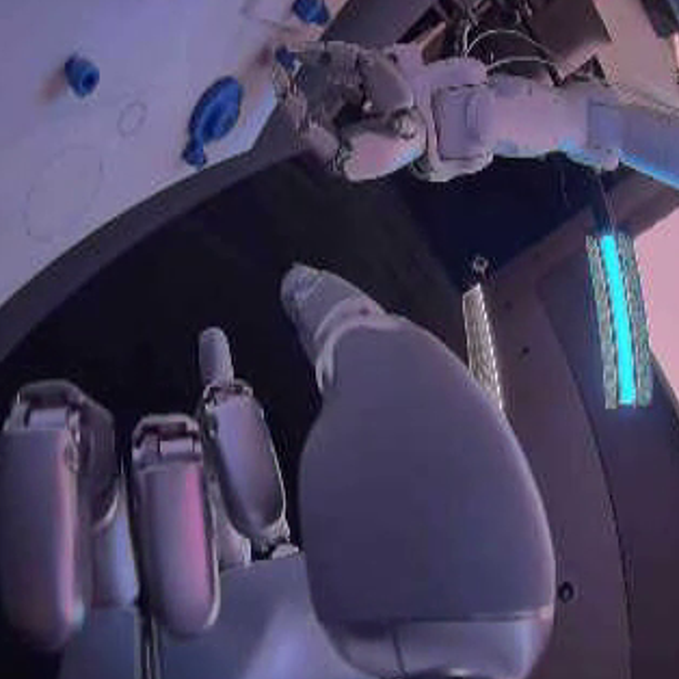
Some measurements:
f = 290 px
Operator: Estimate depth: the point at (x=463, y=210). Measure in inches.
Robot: ~102.7 inches
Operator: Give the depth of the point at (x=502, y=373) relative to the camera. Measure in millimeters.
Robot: ~2164 millimeters
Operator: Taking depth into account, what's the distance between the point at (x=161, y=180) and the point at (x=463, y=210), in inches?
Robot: ~112.7 inches
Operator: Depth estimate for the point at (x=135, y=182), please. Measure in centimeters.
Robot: ~20.8 centimeters
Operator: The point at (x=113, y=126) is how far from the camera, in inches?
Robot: ~5.5 inches
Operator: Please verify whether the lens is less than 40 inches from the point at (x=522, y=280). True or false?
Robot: false
